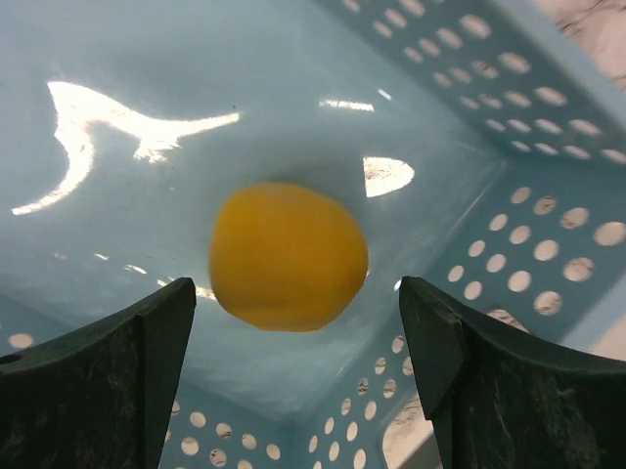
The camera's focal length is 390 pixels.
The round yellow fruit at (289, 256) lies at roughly 0.144m from the camera.
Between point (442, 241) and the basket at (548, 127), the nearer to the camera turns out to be the basket at (548, 127).
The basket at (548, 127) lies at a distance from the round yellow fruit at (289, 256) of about 0.099m.
